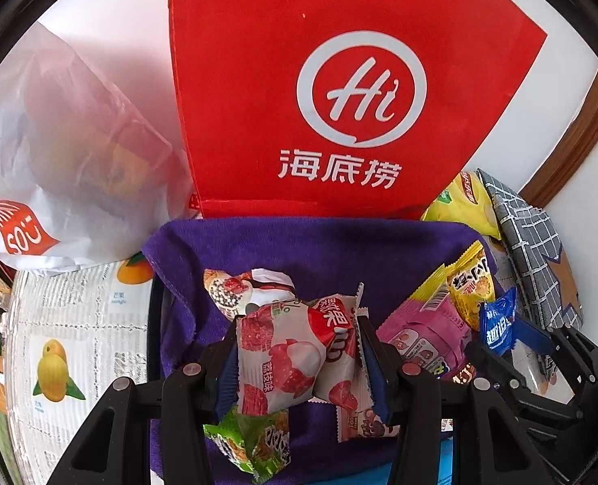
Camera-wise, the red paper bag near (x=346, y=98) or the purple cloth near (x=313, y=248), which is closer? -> red paper bag
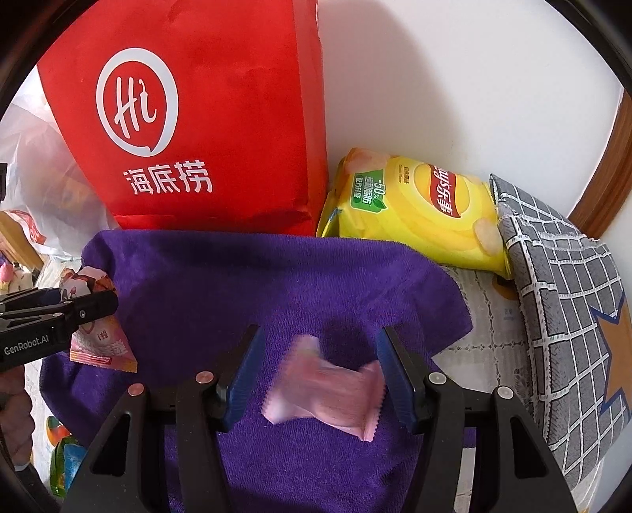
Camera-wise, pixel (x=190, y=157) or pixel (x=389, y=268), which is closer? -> pixel (x=190, y=157)
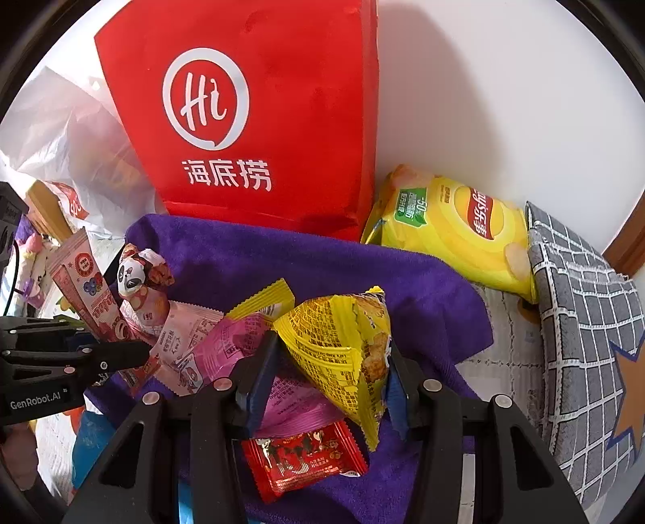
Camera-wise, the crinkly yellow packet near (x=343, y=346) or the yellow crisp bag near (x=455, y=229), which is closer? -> crinkly yellow packet
